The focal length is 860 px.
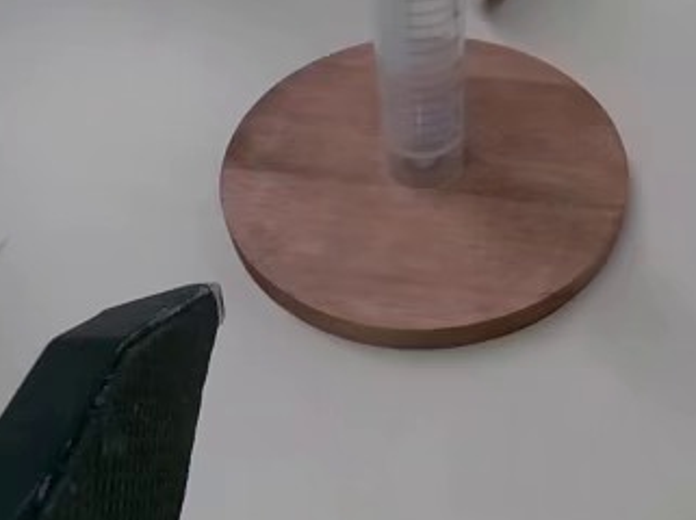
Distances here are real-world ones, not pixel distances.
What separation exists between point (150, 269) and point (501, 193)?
0.119m

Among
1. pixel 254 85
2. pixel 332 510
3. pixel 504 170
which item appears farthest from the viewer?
pixel 254 85

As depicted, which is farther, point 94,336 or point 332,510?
point 332,510

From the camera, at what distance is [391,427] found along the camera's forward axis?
0.799 ft

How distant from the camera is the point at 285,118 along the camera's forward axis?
1.022ft

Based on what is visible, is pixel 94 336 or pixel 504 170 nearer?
pixel 94 336

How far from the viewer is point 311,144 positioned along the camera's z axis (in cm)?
30.2

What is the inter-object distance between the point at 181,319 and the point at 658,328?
200 millimetres

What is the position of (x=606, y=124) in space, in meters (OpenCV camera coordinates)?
(0.091, -0.048, 0.294)

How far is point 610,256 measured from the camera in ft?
0.889

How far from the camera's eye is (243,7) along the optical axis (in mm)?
377

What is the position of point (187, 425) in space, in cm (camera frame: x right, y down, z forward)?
(-1.7, 1.7, 9.2)

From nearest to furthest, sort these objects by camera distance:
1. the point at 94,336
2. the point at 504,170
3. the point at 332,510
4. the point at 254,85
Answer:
the point at 94,336
the point at 332,510
the point at 504,170
the point at 254,85

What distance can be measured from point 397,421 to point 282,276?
58mm

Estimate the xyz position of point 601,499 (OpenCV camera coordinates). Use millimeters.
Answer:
(67, 64, 224)

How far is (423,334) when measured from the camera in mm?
252

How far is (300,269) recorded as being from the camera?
0.269 metres

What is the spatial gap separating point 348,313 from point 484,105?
0.100 metres

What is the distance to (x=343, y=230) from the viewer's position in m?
0.276

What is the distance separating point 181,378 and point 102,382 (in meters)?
0.017

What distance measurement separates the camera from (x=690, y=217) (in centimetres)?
27.9

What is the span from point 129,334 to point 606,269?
0.703 feet
